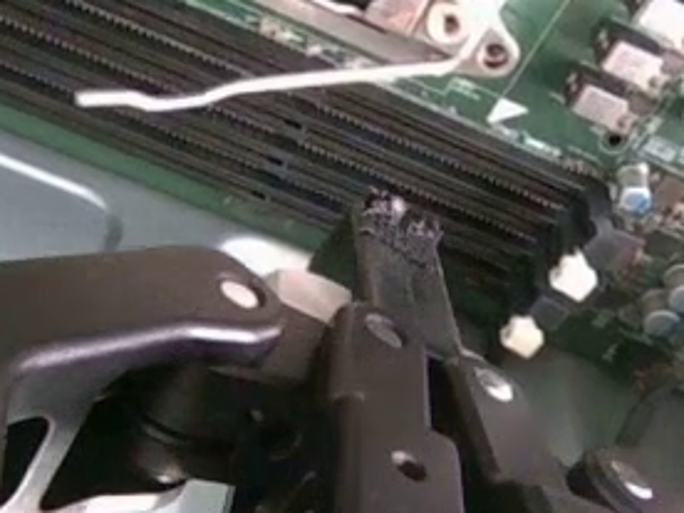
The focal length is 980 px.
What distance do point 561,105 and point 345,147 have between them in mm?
45

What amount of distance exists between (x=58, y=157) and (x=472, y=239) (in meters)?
0.094

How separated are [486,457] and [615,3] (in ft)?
0.361

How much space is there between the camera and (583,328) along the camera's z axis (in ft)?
0.794

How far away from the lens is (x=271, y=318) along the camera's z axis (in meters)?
0.113

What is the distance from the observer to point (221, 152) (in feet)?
0.701

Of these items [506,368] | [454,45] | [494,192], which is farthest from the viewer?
[506,368]

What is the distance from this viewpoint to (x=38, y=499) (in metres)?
0.097

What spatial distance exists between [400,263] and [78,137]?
0.322 ft

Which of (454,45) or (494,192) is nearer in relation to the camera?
(454,45)

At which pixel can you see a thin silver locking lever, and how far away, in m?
(258, 87), 0.201 m

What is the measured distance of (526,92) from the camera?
20.1 cm

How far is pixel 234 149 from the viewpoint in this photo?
213 mm

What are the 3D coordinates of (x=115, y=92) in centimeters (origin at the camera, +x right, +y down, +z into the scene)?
(-4.7, -3.4, 20.5)

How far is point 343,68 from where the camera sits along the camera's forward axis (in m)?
0.199

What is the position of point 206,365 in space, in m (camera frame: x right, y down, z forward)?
(-0.015, 0.012, 0.106)

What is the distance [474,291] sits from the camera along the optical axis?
0.765 ft

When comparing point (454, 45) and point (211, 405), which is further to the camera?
point (454, 45)
